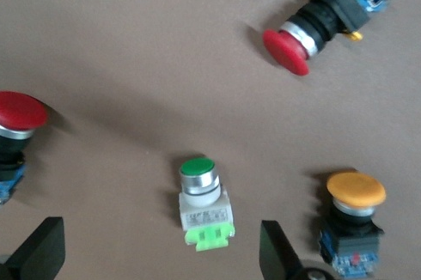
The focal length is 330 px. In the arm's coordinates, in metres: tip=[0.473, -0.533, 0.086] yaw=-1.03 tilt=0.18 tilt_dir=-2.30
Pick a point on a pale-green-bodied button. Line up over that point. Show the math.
Pale-green-bodied button: at (205, 204)
Spot straight below the gripper: (163, 164)
Error right in the image ≈ 0.029 m
Error up in the image ≈ -0.020 m
Image right, in the arm's axes = (cos(yaw), sin(yaw)) = (cos(-1.03), sin(-1.03)) = (0.515, -0.857)
Image up, in the arm's axes = (-sin(yaw), cos(yaw)) = (0.857, 0.515)
Move = error right × image right + error up × image up = 0.029 × (0.515, -0.857) + (-0.020) × (0.857, 0.515) = (-0.002, -0.035) m
Goal = tip + move = (0.473, -0.533) + (-0.002, -0.035) = (0.471, -0.568) m
Distance to move = √((-0.002)² + (-0.035)²) = 0.035 m
Lined up before the move (within 0.02 m)? 0.035 ≥ 0.02, so no
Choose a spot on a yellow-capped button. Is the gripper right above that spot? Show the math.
Yellow-capped button: at (353, 214)
Spot straight below the gripper: (163, 164)
Error right in the image ≈ 0.135 m
Error up in the image ≈ -0.032 m
Image right, in the arm's axes = (cos(yaw), sin(yaw)) = (cos(-1.03), sin(-1.03)) = (0.515, -0.857)
Image up, in the arm's axes = (-sin(yaw), cos(yaw)) = (0.857, 0.515)
Move = error right × image right + error up × image up = 0.135 × (0.515, -0.857) + (-0.032) × (0.857, 0.515) = (0.042, -0.132) m
Goal = tip + move = (0.473, -0.533) + (0.042, -0.132) = (0.515, -0.665) m
Distance to move = √(0.042² + (-0.132)²) = 0.139 m
Lined up (within 0.02 m)? 0.139 ≥ 0.02, so no
